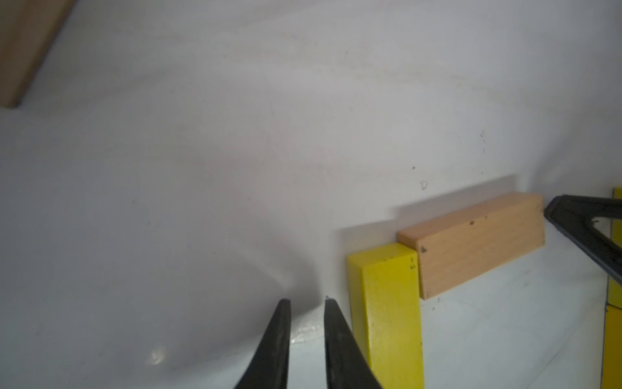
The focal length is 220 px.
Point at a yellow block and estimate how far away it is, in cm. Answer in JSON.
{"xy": [383, 269], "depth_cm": 9.2}
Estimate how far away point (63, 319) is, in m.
0.074
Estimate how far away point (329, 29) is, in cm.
9.3
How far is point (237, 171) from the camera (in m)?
0.087
